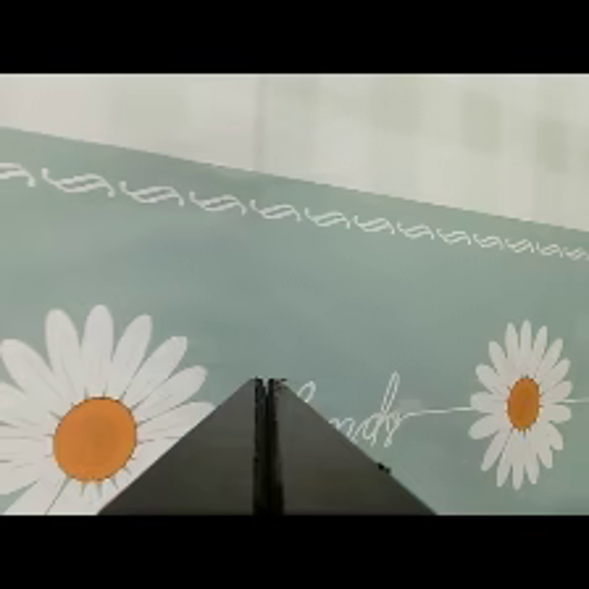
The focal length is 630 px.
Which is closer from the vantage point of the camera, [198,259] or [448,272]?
[198,259]

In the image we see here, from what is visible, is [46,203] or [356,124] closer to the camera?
[46,203]

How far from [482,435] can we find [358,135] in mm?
218

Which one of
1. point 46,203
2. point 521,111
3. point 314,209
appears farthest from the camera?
point 521,111

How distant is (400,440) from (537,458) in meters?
0.143

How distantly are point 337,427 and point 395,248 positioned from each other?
0.112 meters

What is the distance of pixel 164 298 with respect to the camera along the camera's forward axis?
300 millimetres

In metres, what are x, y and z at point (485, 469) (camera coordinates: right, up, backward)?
(0.144, -0.113, -0.432)

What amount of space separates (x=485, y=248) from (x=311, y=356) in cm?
15.9

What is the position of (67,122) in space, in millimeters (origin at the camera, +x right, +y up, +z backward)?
(-90, 79, -273)

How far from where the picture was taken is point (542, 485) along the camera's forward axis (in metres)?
0.469

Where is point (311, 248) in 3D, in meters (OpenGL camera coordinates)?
(0.020, 0.031, -0.346)

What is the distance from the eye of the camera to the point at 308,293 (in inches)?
13.64

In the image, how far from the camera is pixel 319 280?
13.80 inches

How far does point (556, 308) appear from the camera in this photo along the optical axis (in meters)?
0.471

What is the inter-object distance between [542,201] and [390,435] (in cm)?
21.4

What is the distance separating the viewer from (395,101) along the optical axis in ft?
1.238

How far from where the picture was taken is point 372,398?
1.225 feet

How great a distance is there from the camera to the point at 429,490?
40.2 cm

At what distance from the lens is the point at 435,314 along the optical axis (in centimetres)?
40.1

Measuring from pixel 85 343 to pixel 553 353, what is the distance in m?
0.350

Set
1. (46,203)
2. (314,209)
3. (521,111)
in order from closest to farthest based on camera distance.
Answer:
1. (46,203)
2. (314,209)
3. (521,111)

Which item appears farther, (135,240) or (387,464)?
(387,464)
